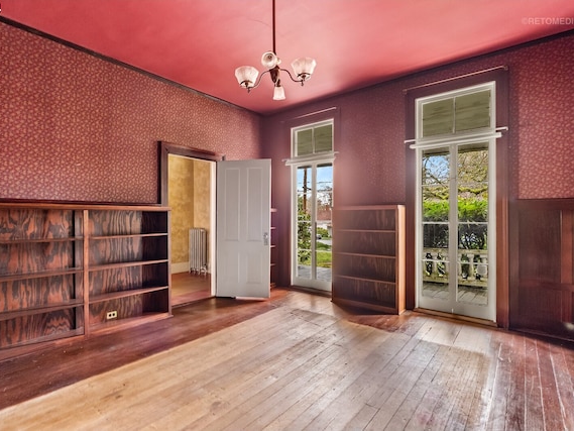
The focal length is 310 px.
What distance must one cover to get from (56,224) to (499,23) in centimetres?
522

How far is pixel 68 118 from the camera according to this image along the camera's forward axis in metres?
3.45

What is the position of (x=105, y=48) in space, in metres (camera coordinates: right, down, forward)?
(-2.15, -1.97, 3.58)

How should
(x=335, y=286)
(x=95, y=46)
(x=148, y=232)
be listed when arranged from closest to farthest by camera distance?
(x=95, y=46)
(x=148, y=232)
(x=335, y=286)

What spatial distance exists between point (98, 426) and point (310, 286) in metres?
4.04

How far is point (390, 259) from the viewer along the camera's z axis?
180 inches

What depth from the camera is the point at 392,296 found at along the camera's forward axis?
4.54 metres

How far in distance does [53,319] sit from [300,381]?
279 centimetres

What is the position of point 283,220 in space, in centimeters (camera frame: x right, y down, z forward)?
(-6, 10, 588)

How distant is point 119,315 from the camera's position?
3904mm

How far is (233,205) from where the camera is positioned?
5128mm

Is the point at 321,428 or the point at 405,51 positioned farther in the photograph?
the point at 405,51

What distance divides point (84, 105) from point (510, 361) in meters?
5.28

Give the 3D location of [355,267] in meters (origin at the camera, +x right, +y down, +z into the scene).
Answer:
(1.09, 0.84, 4.94)

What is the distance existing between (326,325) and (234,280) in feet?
6.12

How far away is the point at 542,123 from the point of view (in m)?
3.62

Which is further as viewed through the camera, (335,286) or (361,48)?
(335,286)

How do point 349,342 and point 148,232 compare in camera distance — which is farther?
point 148,232

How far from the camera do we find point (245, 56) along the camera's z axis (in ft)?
12.4

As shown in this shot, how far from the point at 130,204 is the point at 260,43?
8.46 feet

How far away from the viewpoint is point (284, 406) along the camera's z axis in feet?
7.33

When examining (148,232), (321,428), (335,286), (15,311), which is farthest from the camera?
(335,286)

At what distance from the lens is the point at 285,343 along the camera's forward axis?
3.30 metres
